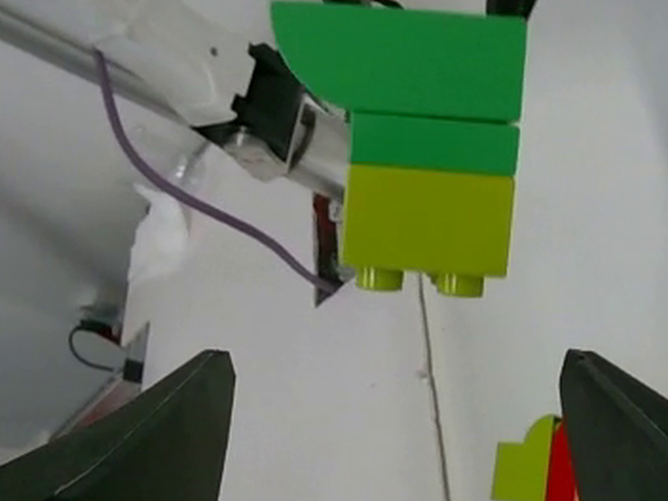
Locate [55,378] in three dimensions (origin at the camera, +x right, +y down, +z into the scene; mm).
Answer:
(-590, 275, 1653)

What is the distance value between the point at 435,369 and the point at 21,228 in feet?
3.240

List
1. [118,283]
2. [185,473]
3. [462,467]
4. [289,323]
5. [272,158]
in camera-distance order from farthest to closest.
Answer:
[118,283], [289,323], [272,158], [462,467], [185,473]

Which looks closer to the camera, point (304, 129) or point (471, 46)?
point (471, 46)

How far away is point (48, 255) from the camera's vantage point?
4.467 ft

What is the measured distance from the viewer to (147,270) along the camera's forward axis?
1090mm

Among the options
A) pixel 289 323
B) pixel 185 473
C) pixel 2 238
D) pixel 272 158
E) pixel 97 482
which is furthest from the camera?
pixel 2 238

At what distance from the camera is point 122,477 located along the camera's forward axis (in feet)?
0.307

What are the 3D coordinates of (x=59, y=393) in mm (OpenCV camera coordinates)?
(-600, 317, 1703)

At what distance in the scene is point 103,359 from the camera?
151.7cm

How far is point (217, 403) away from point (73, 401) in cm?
171.5

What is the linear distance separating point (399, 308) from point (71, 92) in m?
0.702

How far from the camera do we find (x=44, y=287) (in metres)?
1.425

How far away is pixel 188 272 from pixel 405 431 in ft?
1.711

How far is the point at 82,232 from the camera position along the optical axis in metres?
1.321

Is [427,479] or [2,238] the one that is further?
[2,238]

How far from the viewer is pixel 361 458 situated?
548 millimetres

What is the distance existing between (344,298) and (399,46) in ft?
1.686

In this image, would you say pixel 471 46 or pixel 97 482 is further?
pixel 471 46

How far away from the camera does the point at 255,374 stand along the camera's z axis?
2.401 feet

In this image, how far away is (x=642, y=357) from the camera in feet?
1.259

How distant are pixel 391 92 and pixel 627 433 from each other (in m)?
0.072

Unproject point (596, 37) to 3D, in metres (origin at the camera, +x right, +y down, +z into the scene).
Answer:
(0.181, -0.147, 0.499)
